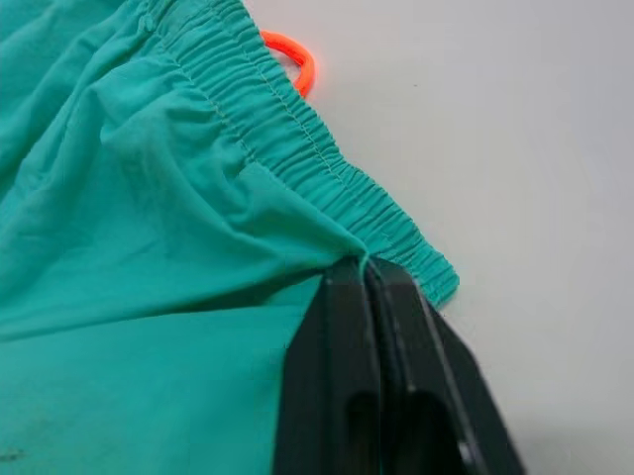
1. Would you say the gathered waistband seen at [396, 233] lies more than 4 centimeters from where the camera is?
A: No
B: Yes
B
2. Relative to the camera, is the spot at [164, 46] farther off than the spot at [330, 300]?
A: No
B: Yes
B
3. Estimate depth: the spot at [441, 216].
A: 10.8 centimeters
B: 7.2 centimeters
A
4. Say the depth of the spot at [269, 81].
A: 21.3 centimeters
B: 10.8 centimeters
B
